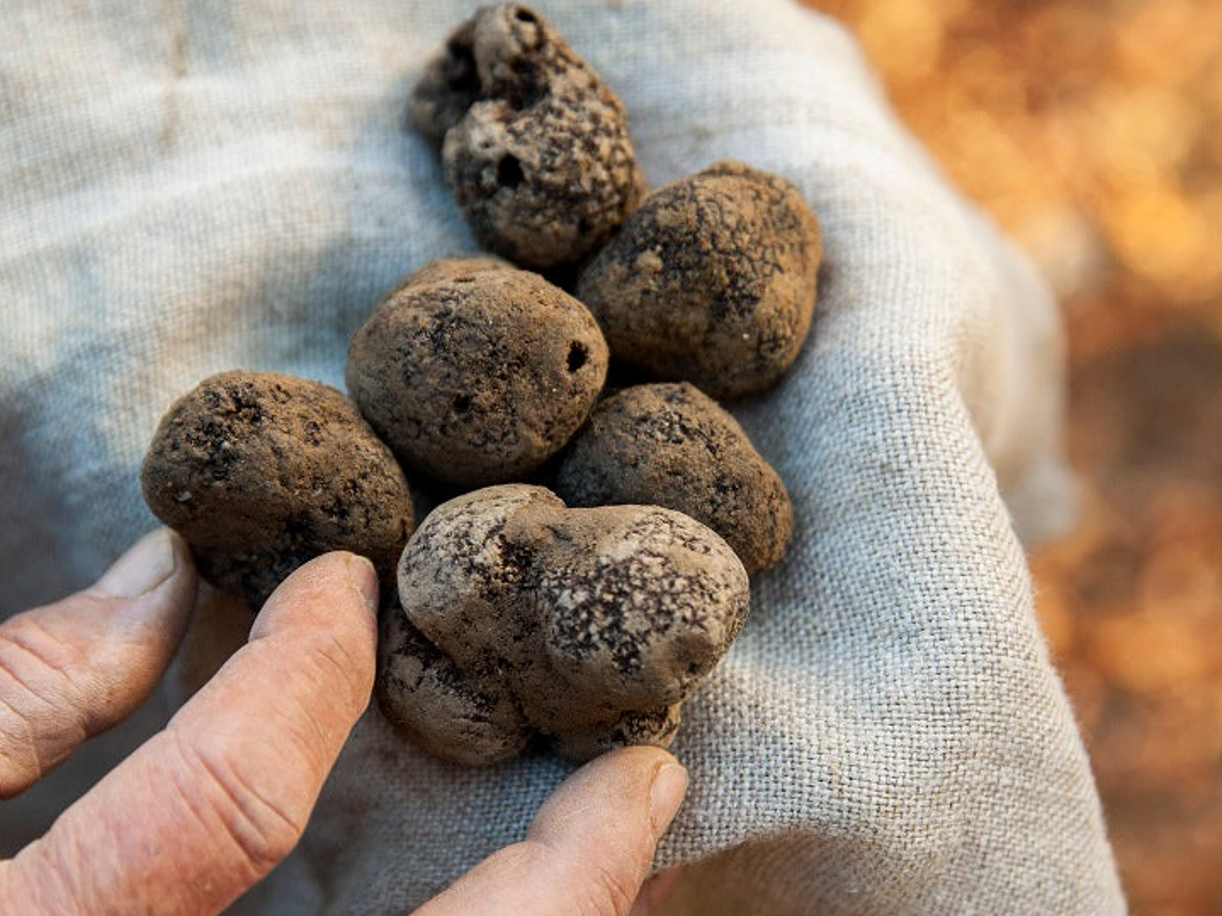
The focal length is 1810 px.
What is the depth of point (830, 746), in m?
0.255
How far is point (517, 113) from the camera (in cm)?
27.5
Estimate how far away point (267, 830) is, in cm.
22.4
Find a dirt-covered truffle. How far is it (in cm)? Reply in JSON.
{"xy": [554, 624], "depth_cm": 23.6}
